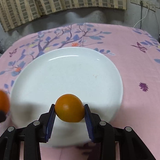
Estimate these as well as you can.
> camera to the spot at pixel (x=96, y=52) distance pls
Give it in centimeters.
Looks like 22.2 centimeters.
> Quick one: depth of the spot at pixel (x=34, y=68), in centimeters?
I'd say 23.5 centimeters.
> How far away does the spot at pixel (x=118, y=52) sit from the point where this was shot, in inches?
Looks like 10.3 inches.
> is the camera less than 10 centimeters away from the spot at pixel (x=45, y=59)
no
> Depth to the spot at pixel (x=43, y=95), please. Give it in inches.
7.5 inches.
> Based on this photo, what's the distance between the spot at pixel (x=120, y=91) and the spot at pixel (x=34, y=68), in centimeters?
Best guess: 23.0 centimeters.
